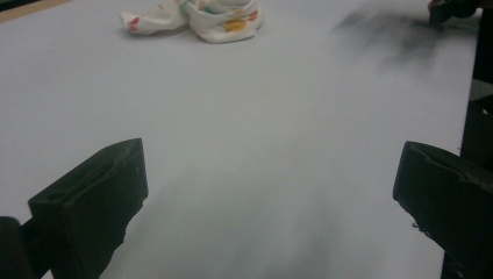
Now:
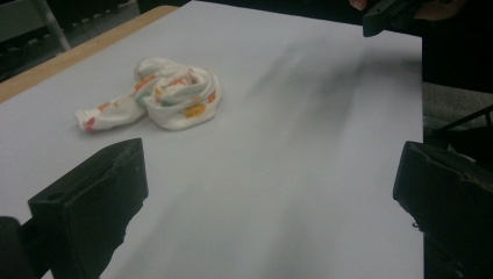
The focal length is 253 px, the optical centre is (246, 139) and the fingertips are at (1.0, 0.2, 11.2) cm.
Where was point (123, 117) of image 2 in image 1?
[166, 22]
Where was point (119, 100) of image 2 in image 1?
[164, 3]
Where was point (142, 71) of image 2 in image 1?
out of view
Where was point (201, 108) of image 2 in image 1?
[242, 24]
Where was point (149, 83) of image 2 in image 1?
out of view
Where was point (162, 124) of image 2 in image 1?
[201, 34]
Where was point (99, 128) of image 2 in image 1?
[142, 30]
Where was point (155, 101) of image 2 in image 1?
[198, 8]
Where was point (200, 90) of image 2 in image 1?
[244, 3]
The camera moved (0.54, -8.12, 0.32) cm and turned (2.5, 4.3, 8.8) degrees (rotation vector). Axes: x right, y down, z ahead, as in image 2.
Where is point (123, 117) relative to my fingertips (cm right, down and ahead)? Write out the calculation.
Same point in image 1: (166, 22)
Lens distortion: small
Without the rotation = (166, 22) rotated by (-2.5, -4.3, -8.8) degrees = (130, 47)
Shift in y = 47 - 117 = -70 px
Pixels from centre = 47 - 139 = -92 px
Depth = (focal length × move down - pixels from centre × move ahead) / shift = (253 × (-8.12) - (-92) × 0.32) / (-70) = (-2054.36 - (-29.44)) / (-70) = -2024.92 / (-70) = 28.9 cm
Right of the camera = (x - centre x) × depth / focal length = (123 - 246) × 28.9 / 253 = -14.1 cm
Down from the camera = (y - centre y) × depth / focal length = (117 - 139) × 28.9 / 253 = -2.5 cm
From the fingertips = (right, down, depth) - fingertips = (-14.1, -2.5, 28.9) - (1.0, 0.2, 11.2) = (-15.1, -2.7, 17.7) cm
Between the fingers? no
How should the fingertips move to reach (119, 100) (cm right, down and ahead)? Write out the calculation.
Same point in image 1: (164, 3)
Lens distortion: small
Without the rotation = (164, 3) rotated by (-2.5, -4.3, -8.8) degrees = (125, 29)
Shift in y = 29 - 100 = -71 px
Pixels from centre = 29 - 139 = -110 px
Depth = (focal length × move down - pixels from centre × move ahead) / shift = (253 × (-8.12) - (-110) × 0.32) / (-71) = (-2054.36 - (-35.2)) / (-71) = -2019.16 / (-71) = 28.4 cm
Right of the camera = (x - centre x) × depth / focal length = (119 - 246) × 28.4 / 253 = -14.3 cm
Down from the camera = (y - centre y) × depth / focal length = (100 - 139) × 28.4 / 253 = -4.4 cm
From the fingertips = (right, down, depth) - fingertips = (-14.3, -4.4, 28.4) - (1.0, 0.2, 11.2) = (-15.3, -4.6, 17.2) cm
Between the fingers? no
